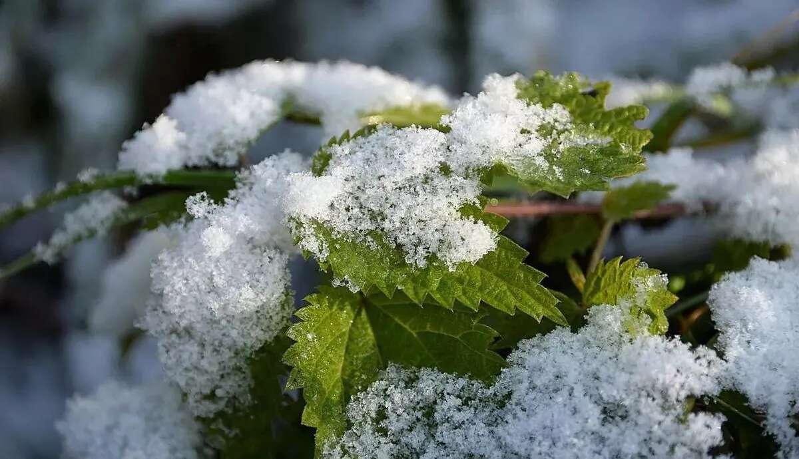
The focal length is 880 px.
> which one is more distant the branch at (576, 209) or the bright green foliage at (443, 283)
The branch, I'd say.
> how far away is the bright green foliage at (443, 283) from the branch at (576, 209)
Roughly 6.2 cm in a straight line.
